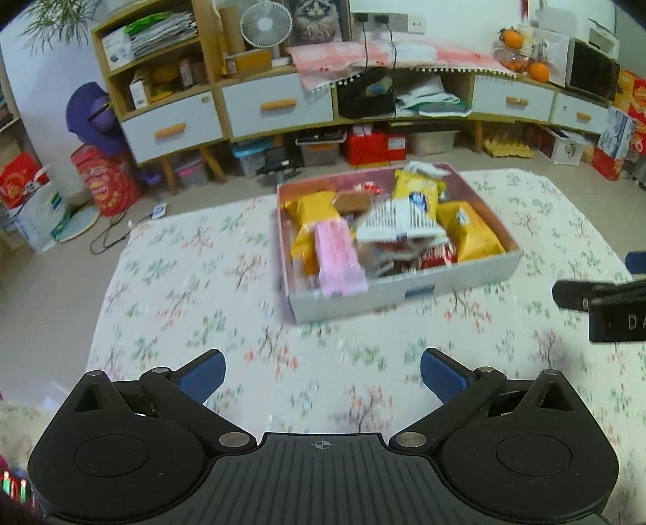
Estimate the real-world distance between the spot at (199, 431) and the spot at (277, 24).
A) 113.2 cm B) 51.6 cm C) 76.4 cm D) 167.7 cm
A)
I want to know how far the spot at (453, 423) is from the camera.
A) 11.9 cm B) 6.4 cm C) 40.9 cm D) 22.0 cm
B)
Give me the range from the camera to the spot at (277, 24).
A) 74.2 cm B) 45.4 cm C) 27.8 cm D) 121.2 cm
A)
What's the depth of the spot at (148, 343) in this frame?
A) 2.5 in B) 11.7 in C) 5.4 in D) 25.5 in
B)
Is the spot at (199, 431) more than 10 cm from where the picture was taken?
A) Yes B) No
B)
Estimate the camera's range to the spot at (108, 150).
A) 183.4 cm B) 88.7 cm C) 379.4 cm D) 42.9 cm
B)
